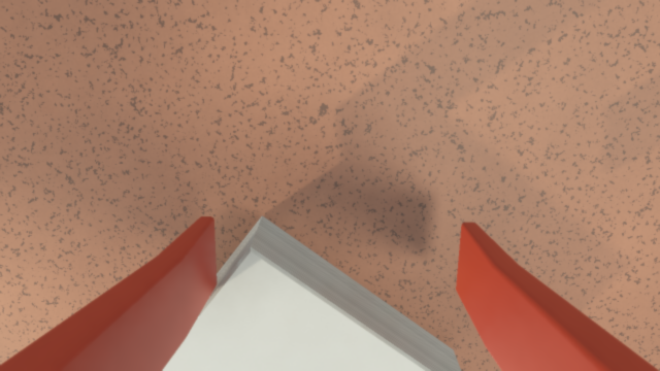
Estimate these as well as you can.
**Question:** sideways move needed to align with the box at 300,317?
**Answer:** Left: 1.0 centimetres.

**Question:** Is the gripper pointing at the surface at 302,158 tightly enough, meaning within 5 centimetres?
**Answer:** Yep.

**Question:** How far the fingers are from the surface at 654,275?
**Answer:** 10.8 centimetres.

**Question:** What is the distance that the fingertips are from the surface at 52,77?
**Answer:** 9.7 centimetres.

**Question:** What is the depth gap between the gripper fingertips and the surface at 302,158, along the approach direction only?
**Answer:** 1.9 centimetres.

